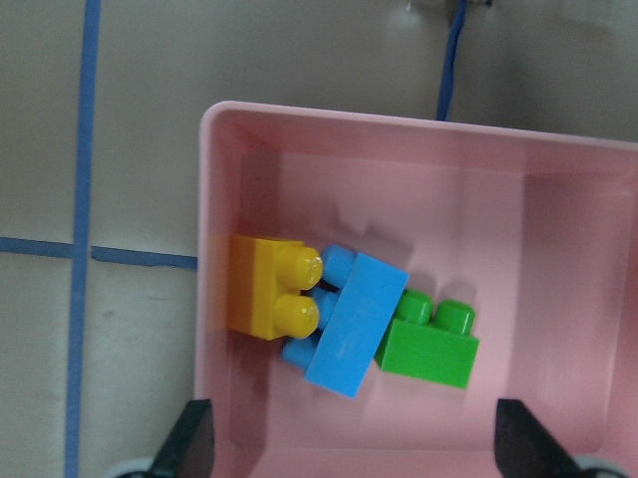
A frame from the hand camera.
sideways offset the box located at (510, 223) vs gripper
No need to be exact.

Right 13 cm

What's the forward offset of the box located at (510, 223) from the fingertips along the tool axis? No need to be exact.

About 20 cm

